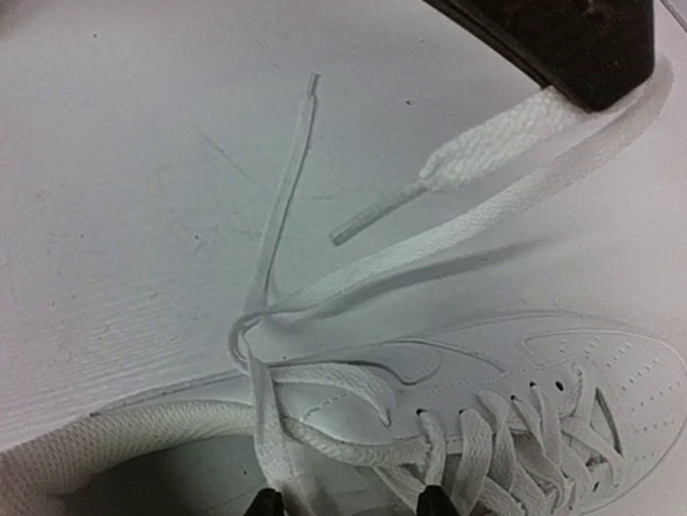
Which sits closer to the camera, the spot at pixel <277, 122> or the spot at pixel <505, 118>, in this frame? The spot at pixel <505, 118>.
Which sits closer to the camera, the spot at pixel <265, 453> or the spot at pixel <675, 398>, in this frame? The spot at pixel <265, 453>.
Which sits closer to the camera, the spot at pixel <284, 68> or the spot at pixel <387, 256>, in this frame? The spot at pixel <387, 256>.
